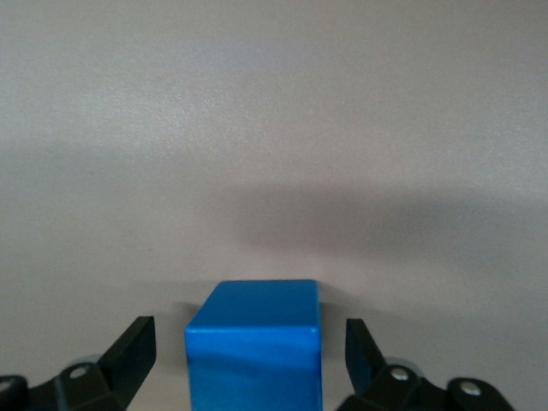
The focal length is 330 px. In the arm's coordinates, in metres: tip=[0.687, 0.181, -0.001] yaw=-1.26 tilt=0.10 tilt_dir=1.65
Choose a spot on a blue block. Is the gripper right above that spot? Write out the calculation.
Blue block: at (254, 343)
Where the gripper would land: (254, 327)
Gap right in the image: about 0.008 m
Gap up in the image: about 0.016 m, after correcting for the viewing angle (in raw pixels, the point is below the landing spot)
Image right, in the arm's axes = (cos(yaw), sin(yaw)) = (cos(-1.26), sin(-1.26)) = (0.306, -0.952)
Image up, in the arm's axes = (-sin(yaw), cos(yaw)) = (0.952, 0.306)
Move = gap right * image right + gap up * image up = 0.008 * (0.306, -0.952) + 0.016 * (0.952, 0.306) = (0.018, -0.003) m
New position = tip + move = (0.687, 0.181) + (0.018, -0.003) = (0.705, 0.178) m
Distance to move = sqrt(0.018^2 + (-0.003)^2) = 0.018 m
Lined up (within 0.02 m)? 0.018 < 0.02, so yes
